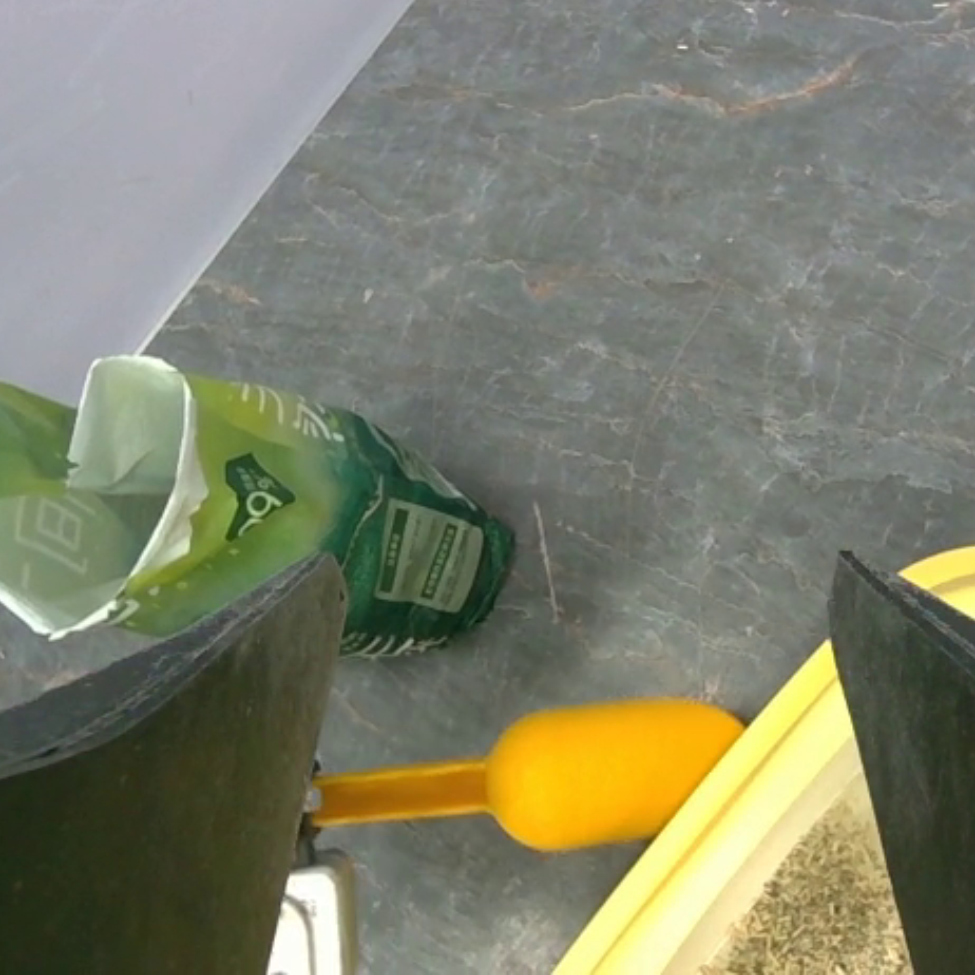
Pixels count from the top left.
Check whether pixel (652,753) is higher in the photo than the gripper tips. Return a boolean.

False.

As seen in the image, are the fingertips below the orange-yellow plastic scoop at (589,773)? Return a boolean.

False.

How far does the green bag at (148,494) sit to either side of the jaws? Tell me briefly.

6 in left, roughly.

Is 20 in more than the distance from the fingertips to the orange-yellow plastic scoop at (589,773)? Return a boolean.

True

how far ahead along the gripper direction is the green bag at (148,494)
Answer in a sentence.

That'd be 4 in.

